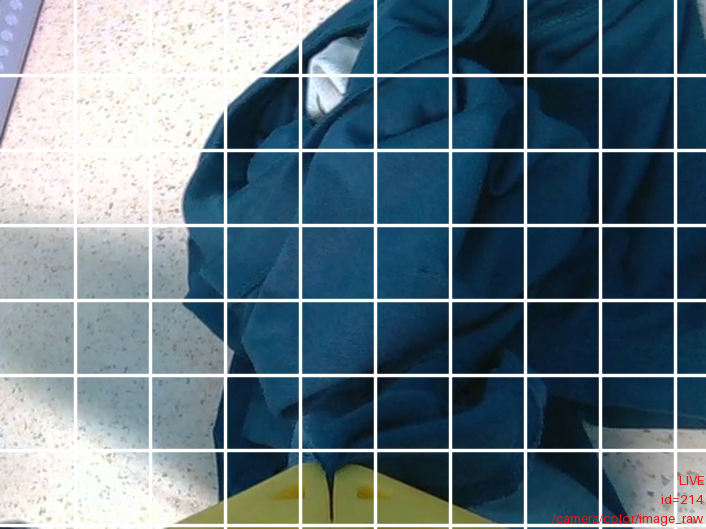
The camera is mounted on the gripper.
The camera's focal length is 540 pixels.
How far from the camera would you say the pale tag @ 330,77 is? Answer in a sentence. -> As far as I can tell, the pale tag @ 330,77 is 0.242 m from the camera.
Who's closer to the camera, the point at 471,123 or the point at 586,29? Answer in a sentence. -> The point at 471,123 and the point at 586,29 differ in depth, and the closer of them is the point at 471,123.
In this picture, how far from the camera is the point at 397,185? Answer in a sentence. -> From where the picture was taken, the point at 397,185 is about 0.175 m away.
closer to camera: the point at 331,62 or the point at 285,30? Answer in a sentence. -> Looking at the point at 331,62 and the point at 285,30, what sits nearer the lens is the point at 331,62.
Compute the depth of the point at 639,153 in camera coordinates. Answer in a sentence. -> The point at 639,153 has a depth from the camera of 0.214 m.
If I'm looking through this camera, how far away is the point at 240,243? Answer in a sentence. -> From the lens, the point at 240,243 is about 0.230 m away.
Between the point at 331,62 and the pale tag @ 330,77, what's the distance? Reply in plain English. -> Straight-line distance, the point at 331,62 to the pale tag @ 330,77: 0.009 m.
